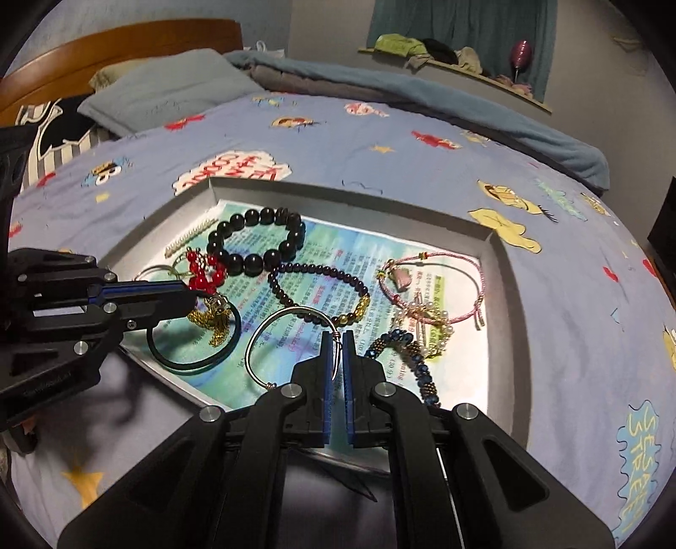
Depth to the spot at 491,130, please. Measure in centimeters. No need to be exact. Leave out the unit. 72
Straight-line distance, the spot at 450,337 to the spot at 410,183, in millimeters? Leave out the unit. 241
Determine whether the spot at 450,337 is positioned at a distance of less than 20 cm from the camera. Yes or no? Yes
